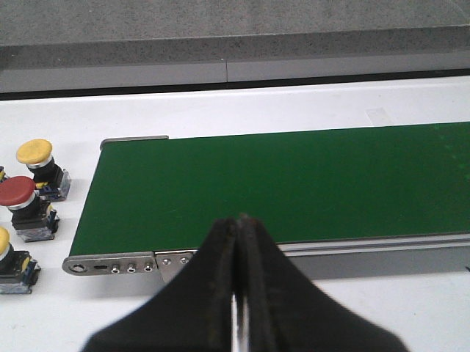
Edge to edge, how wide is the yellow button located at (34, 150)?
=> 1.4 in
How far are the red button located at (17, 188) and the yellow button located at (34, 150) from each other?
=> 2.2 in
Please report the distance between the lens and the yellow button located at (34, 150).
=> 16.0 in
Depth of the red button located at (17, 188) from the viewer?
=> 14.5 in
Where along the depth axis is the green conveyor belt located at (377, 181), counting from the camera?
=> 14.5 in
